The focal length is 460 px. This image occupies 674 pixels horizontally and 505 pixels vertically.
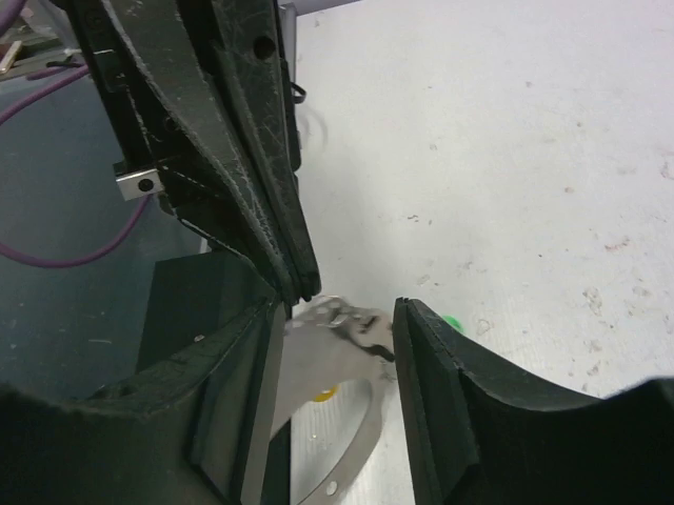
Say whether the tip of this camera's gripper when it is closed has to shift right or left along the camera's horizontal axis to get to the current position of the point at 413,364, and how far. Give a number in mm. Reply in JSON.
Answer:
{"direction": "right", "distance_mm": 21}

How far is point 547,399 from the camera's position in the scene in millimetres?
66

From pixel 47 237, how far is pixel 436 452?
0.521 metres

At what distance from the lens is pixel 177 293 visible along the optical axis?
41.1 cm

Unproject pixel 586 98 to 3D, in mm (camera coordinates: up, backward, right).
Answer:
(145, -423, 235)

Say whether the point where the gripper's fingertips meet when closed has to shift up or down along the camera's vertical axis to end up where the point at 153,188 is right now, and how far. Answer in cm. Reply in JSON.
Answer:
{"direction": "up", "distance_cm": 4.4}

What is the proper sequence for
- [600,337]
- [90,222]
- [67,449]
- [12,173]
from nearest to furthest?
1. [67,449]
2. [600,337]
3. [90,222]
4. [12,173]

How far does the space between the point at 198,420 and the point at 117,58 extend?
5.22 inches

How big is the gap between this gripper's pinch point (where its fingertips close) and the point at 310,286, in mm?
12

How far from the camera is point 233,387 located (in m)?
0.097

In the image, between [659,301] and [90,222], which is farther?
[90,222]

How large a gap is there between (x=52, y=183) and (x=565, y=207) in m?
0.552

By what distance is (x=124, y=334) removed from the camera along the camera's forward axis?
0.404m

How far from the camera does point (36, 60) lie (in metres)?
0.713

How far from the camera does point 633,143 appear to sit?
38.4cm

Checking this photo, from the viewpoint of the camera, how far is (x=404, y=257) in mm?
377

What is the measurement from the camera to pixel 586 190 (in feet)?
1.213

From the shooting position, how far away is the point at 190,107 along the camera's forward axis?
13.9 cm

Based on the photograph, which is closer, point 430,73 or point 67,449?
point 67,449

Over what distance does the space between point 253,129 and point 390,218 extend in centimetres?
26.8

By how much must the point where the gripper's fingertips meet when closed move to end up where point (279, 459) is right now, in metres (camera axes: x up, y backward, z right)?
(-0.126, -0.168, -0.040)

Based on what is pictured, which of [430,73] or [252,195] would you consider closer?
[252,195]

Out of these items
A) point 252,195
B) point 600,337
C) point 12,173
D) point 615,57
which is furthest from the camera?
point 12,173

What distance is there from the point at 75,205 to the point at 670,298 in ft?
1.856

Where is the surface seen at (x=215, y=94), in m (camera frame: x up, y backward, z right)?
(0.050, -0.144, -0.038)

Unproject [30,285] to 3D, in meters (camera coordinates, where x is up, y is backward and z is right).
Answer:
(-0.034, -0.463, -0.309)

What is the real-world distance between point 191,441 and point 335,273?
1.037ft
